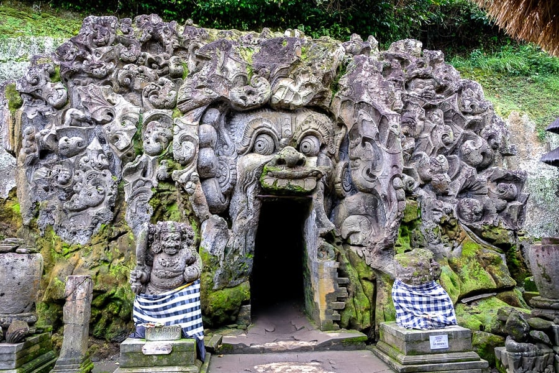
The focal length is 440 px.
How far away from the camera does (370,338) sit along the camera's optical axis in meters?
7.34

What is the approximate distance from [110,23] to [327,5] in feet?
24.4

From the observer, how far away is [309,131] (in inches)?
312

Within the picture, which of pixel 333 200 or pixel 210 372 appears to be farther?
pixel 333 200

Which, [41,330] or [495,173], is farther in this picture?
[495,173]

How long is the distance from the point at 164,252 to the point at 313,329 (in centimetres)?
301

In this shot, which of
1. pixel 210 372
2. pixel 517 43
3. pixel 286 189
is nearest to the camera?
pixel 210 372

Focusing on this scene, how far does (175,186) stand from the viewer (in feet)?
24.5

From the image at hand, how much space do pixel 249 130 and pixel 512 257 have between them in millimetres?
5909

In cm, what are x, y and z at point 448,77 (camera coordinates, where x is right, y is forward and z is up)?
(373, 959, 240)

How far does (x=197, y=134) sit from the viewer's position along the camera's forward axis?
7426 millimetres

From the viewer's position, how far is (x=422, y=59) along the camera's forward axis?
31.8 ft

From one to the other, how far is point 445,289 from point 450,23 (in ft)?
41.3

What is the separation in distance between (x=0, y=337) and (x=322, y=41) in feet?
23.0

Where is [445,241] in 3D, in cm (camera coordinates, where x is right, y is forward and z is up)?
(321, 845, -107)

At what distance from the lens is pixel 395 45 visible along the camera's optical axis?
9766mm

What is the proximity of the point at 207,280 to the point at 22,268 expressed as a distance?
2611 millimetres

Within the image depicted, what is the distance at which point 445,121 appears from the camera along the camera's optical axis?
944 centimetres

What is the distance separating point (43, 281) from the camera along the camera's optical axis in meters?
7.21

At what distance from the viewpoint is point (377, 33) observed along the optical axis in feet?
46.8

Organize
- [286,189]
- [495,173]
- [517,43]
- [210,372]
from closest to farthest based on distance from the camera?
1. [210,372]
2. [286,189]
3. [495,173]
4. [517,43]

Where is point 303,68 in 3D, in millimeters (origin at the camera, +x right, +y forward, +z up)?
(436, 7938, 2146)

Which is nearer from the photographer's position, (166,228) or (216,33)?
(166,228)
